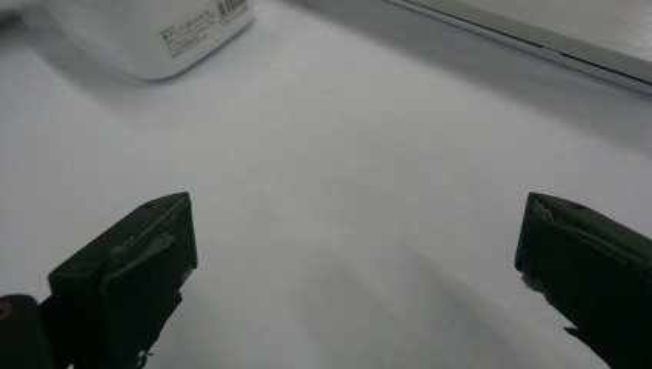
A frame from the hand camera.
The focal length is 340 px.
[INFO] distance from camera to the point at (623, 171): 149mm.
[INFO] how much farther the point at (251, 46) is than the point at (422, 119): 53mm.
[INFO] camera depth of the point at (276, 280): 135mm.
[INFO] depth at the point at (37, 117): 207mm.
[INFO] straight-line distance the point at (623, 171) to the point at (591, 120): 32mm.
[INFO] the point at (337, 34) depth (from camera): 230mm.
